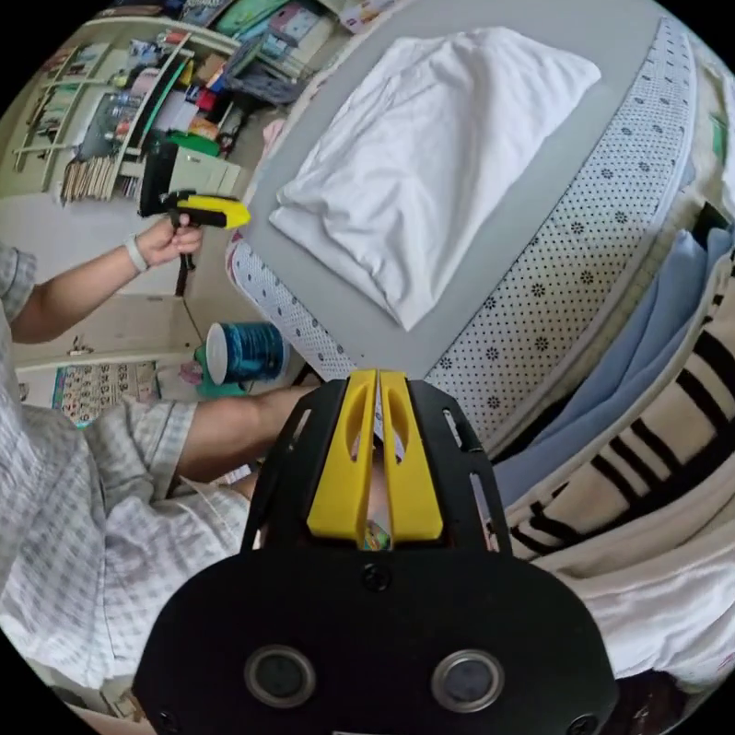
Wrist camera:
1. Compute the depth of the spot at 446,378 in camera coordinates. Round it.
31 centimetres
2. Of the spot at 583,424 and the spot at 437,343, is the latter farther from the camera?
Yes
3. In the actual world, the spot at 297,294 is how far from the spot at 473,339? Round it.
33 centimetres
